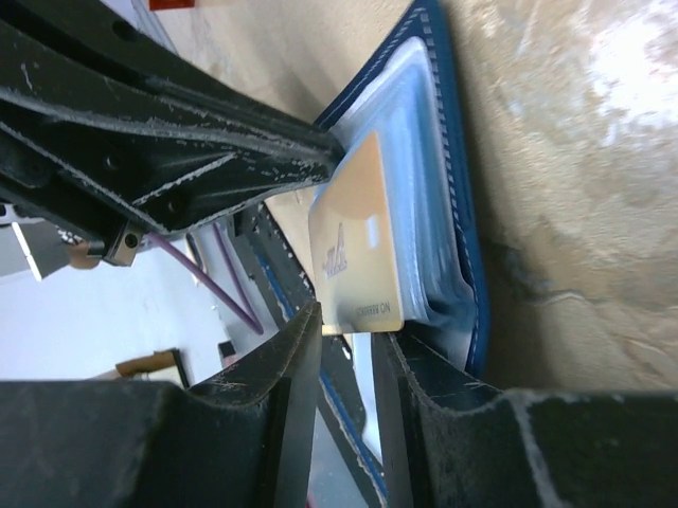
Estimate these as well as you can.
**Are the gripper and the gold credit card aligned to within 1.4 cm?**
no

**Tell me if the tool tip is pointed at the blue cover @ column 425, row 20 with no more than 4 cm of miss.**
no

**Along the approach direction, how far must the gripper still advance to reach the gold credit card?**
1.3 cm

**Teleop check — nudging the hand 1.7 cm forward, would it still be short of the blue cover?**
yes

